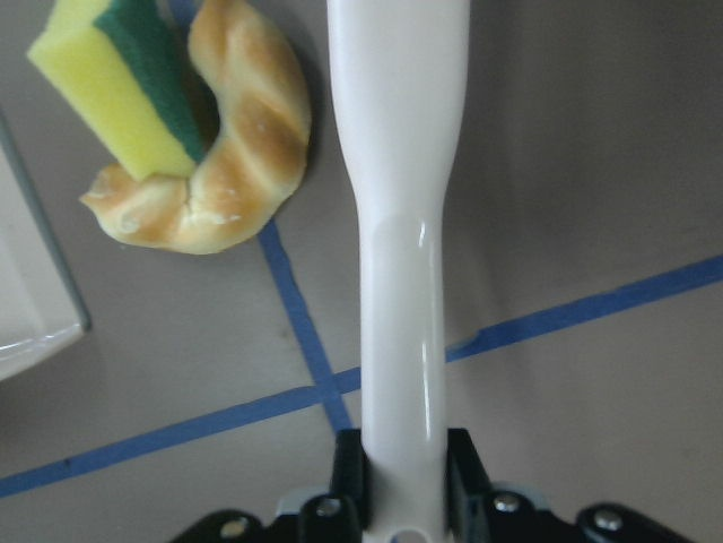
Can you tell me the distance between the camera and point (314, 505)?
0.373 ft

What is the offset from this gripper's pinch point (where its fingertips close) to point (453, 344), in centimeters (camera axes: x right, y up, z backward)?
(2.5, 2.8, -6.2)

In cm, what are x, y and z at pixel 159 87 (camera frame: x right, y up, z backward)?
(-7.5, 6.5, -18.8)

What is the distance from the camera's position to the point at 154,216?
20.0cm

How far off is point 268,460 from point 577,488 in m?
0.14

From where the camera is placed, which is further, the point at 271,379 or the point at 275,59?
the point at 271,379

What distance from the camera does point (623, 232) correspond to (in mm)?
206

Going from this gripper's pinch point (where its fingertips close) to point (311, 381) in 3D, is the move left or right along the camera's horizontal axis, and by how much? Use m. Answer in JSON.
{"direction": "left", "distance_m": 0.036}

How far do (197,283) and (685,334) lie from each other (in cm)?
20.5

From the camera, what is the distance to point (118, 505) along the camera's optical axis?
0.838 feet

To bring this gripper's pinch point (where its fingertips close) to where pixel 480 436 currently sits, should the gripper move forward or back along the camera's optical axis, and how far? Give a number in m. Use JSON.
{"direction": "forward", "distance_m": 0.067}

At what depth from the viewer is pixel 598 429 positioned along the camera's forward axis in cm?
22.0

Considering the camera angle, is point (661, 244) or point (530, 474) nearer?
point (661, 244)

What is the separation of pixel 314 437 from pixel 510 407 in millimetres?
87

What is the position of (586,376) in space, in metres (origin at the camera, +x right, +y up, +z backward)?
(0.091, -0.045, -0.217)

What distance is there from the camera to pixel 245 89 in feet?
0.64

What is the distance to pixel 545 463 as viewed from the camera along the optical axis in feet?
0.74

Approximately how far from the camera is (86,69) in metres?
0.17

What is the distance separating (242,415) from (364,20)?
6.94 inches

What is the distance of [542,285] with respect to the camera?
0.21 m

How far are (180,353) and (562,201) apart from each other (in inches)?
6.98

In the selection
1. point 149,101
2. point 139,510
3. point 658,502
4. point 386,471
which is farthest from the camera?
point 139,510

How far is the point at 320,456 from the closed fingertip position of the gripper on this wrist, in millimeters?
88

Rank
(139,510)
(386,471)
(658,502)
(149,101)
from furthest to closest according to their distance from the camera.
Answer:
(139,510)
(658,502)
(149,101)
(386,471)

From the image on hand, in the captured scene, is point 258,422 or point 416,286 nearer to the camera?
point 416,286

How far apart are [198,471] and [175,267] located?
98 millimetres

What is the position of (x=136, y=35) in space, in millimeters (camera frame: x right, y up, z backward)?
(-80, 80, -179)
